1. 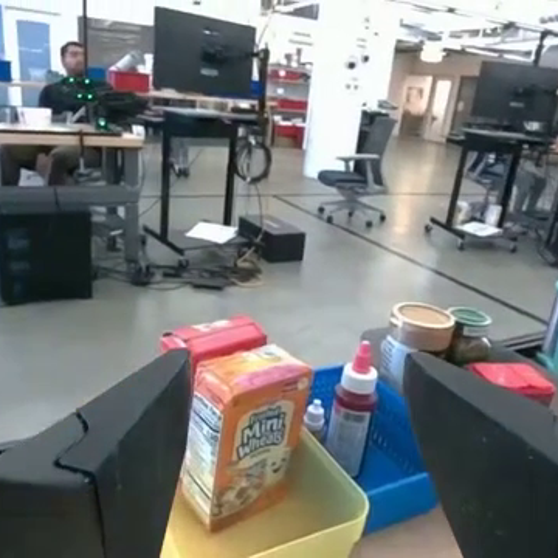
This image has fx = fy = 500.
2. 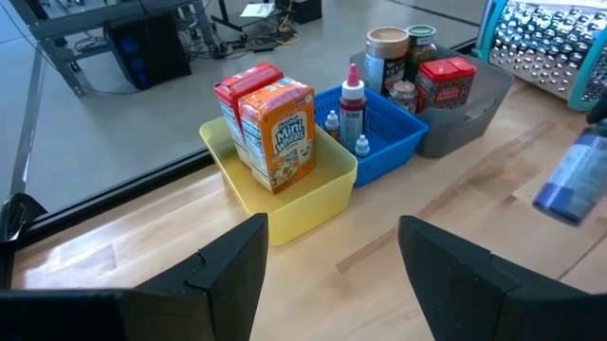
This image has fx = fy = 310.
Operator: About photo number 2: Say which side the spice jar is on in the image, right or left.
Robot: right
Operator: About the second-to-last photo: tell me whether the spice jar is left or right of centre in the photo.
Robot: right
